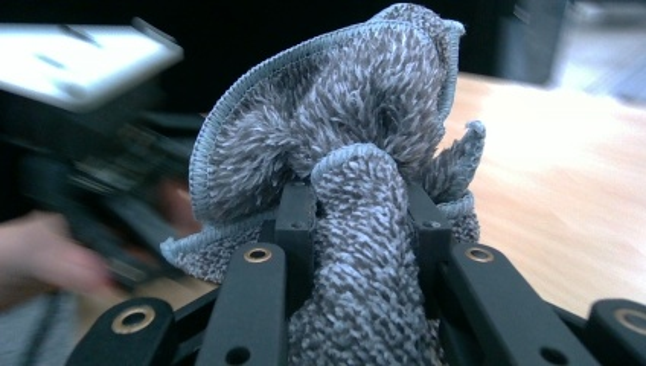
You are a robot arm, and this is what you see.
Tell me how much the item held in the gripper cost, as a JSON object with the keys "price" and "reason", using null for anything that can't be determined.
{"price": null, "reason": "The photo doesn't show what the held item cost."}
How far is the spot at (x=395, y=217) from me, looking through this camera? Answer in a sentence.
It's roughly 3.4 inches from the lens.
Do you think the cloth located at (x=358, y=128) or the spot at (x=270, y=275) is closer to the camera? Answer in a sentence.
That would be the spot at (x=270, y=275).
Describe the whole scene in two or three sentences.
A black gripper pinches a fuzzy grey cloth with stitched edges, bunching it up in the middle of the view. Behind it is a light wooden surface, lit brightly on the right. On the left, a blurry hand is near some dark equipment with a bright, pale panel on top.
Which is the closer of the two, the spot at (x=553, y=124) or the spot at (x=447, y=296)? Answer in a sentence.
The closer one is the spot at (x=447, y=296).
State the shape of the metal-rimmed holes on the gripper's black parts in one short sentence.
They are round, looking like small rings.
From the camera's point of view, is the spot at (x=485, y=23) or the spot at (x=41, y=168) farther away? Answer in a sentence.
The spot at (x=485, y=23) is further.
